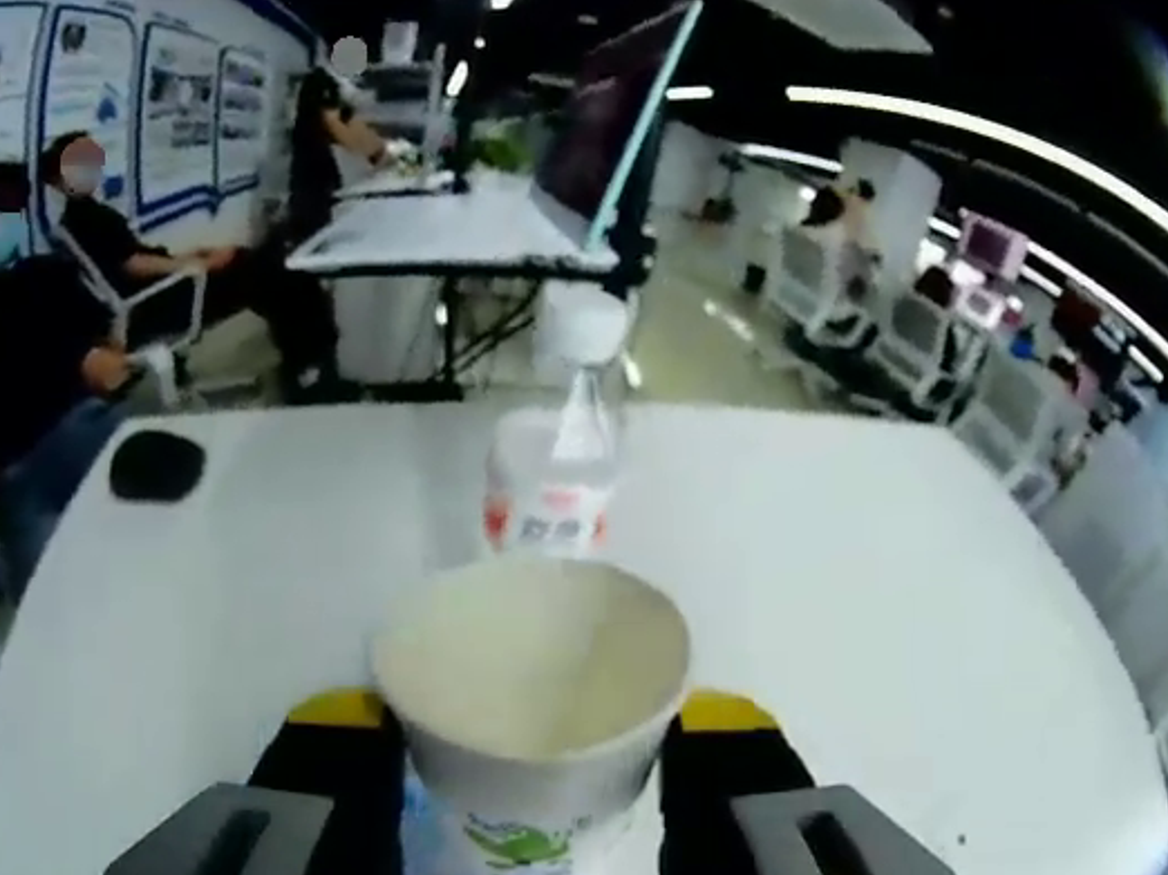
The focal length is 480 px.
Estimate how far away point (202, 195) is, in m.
2.157
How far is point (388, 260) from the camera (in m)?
0.327
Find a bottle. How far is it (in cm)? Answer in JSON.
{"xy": [556, 457], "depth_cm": 17.8}
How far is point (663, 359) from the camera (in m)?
2.507
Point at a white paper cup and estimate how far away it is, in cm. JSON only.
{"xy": [531, 672], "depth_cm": 8.4}
